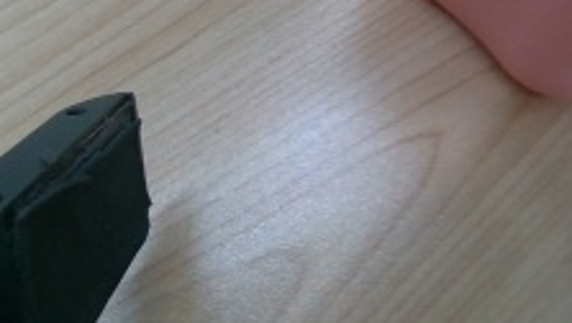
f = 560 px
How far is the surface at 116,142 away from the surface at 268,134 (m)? 0.042 meters
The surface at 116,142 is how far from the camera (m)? 0.087 meters
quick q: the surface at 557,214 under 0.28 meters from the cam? yes
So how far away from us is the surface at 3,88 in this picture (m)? 0.130 meters
